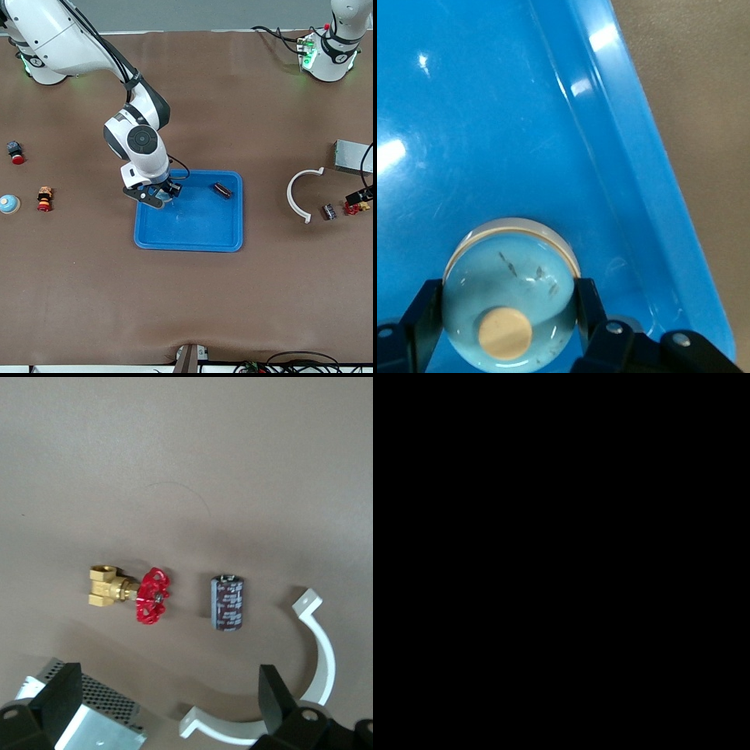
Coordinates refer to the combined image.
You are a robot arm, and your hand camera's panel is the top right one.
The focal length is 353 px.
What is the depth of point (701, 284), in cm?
13.6
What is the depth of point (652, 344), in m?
0.111
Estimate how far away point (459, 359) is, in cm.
17.8
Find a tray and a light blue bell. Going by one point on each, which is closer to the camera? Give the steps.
Tray: at (421, 82), depth ~ 15.7 cm
Light blue bell: at (511, 303), depth ~ 13.0 cm
Depths: 13.0 < 15.7
Closer: light blue bell
